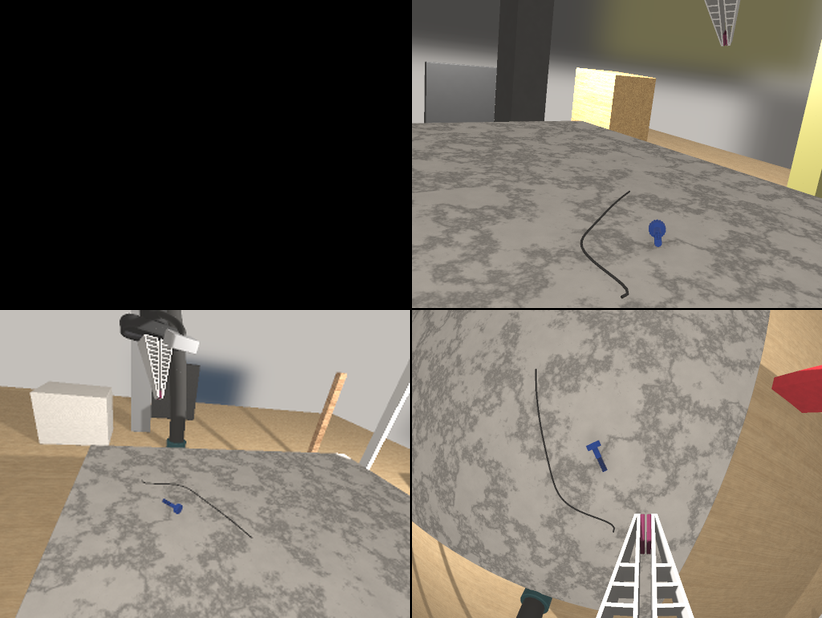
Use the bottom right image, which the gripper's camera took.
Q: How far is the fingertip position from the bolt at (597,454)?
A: About 0.306 m.
